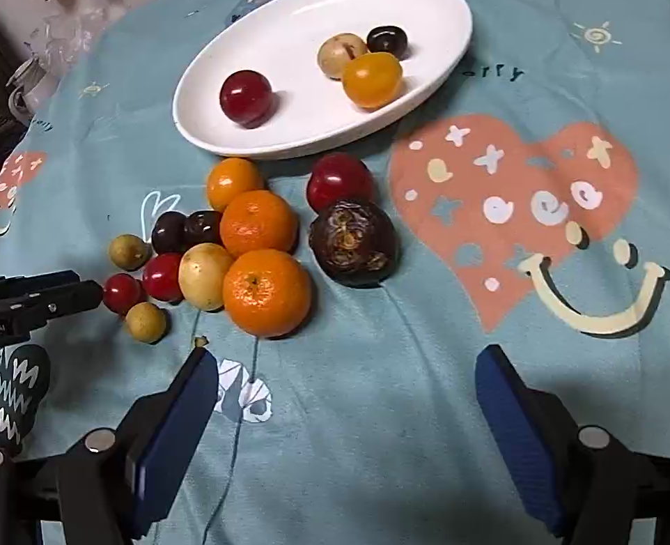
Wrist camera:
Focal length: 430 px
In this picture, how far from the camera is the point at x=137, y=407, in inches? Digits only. 3.4
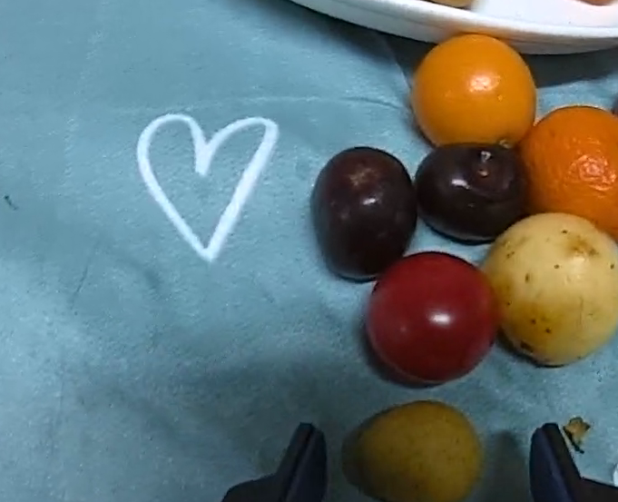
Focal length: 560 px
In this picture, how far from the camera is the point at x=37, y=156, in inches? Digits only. 6.4
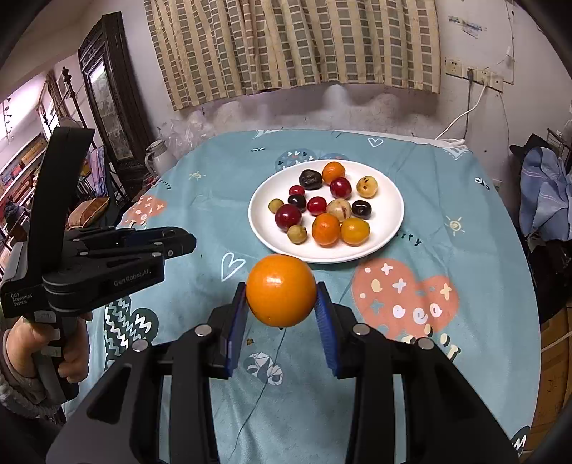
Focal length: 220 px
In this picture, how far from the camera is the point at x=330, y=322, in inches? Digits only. 3.3
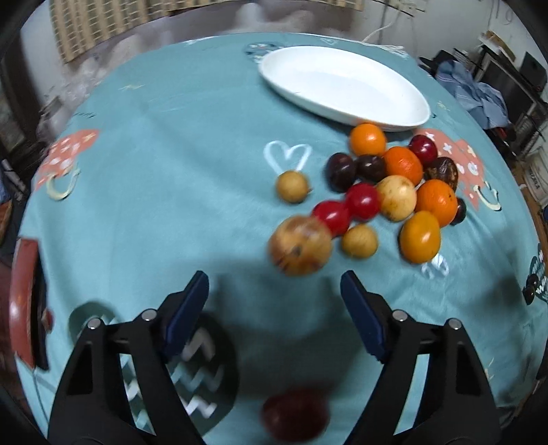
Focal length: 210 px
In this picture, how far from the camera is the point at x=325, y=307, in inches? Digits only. 5.2
